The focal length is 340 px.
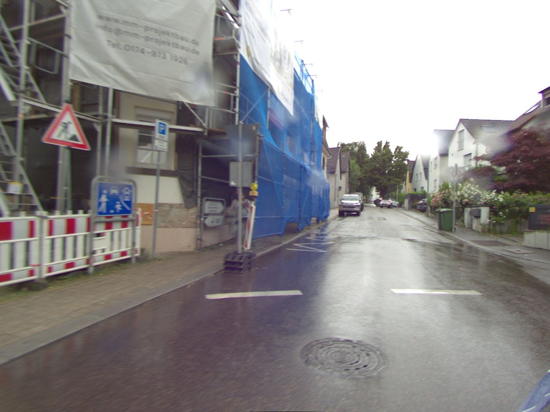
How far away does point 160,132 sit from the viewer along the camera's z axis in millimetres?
7515

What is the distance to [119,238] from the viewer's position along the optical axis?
828 centimetres

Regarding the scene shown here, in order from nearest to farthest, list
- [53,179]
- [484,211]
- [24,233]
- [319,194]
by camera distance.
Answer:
[24,233]
[53,179]
[484,211]
[319,194]

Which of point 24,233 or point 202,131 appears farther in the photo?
point 202,131

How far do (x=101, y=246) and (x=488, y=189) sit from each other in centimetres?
1815

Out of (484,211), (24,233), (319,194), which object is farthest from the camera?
(319,194)

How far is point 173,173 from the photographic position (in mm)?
8821

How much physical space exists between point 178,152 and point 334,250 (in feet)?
16.3

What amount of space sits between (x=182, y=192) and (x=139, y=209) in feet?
3.66

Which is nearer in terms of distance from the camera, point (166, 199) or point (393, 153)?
point (166, 199)

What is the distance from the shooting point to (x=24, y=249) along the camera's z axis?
8.59 metres

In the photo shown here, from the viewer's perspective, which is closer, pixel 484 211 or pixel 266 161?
pixel 266 161

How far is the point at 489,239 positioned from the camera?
42.1 feet

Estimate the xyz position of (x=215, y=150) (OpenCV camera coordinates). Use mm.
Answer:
(-1777, -1598, 10215)

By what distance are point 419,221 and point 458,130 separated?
21.8 m

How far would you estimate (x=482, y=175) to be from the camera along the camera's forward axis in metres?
18.7

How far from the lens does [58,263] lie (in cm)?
552

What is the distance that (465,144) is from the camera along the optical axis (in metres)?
36.8

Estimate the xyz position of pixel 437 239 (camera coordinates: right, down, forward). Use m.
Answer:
(6.26, 1.23, 12.96)

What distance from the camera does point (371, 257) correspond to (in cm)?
866

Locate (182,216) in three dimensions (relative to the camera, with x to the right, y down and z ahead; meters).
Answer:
(-2.37, 0.27, 8.86)

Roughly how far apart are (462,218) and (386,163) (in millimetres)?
47991

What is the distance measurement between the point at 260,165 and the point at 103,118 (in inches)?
143
